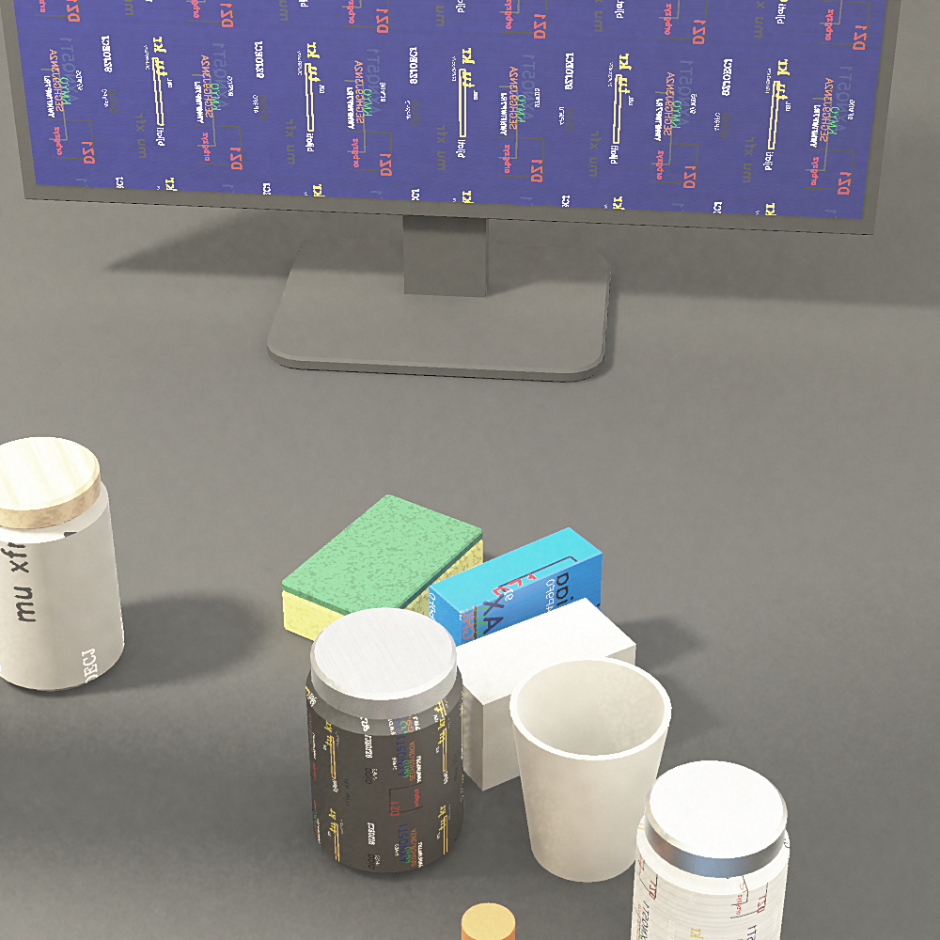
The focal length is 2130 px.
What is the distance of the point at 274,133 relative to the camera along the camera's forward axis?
1.368 m

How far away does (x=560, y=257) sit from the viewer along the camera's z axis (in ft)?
4.856

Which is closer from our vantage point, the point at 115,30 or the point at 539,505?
the point at 539,505

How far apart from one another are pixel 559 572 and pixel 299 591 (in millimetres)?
143

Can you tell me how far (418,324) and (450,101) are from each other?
150 millimetres

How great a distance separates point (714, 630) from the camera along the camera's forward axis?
1145 millimetres

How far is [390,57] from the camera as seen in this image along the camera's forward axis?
1332mm

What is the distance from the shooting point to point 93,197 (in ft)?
4.614

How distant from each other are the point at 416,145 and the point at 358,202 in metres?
0.058

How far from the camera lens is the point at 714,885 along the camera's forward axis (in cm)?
87.0

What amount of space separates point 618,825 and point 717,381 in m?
0.461

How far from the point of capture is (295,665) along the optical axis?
3.672 feet

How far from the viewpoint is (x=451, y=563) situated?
1.146 m

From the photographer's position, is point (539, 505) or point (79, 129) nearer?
point (539, 505)

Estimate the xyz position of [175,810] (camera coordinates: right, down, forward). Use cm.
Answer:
(-14.2, 16.4, 102.7)

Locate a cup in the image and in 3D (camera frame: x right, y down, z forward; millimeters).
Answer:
(585, 791), at (51, 143, 945)

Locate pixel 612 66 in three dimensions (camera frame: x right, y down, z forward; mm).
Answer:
(88, -251, 1321)

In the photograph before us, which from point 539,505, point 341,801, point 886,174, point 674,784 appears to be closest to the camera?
point 674,784
